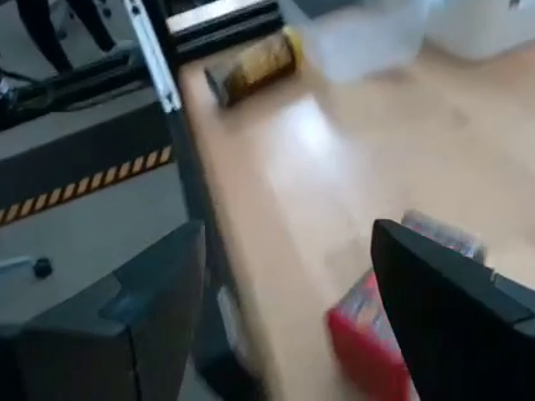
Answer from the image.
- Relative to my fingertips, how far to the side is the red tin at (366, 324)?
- Right by 42 millimetres
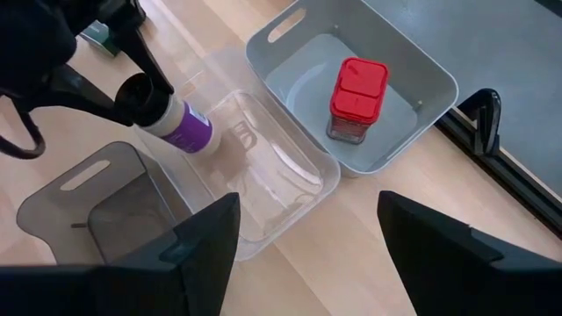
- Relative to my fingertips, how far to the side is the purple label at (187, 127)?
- Left by 103 millimetres
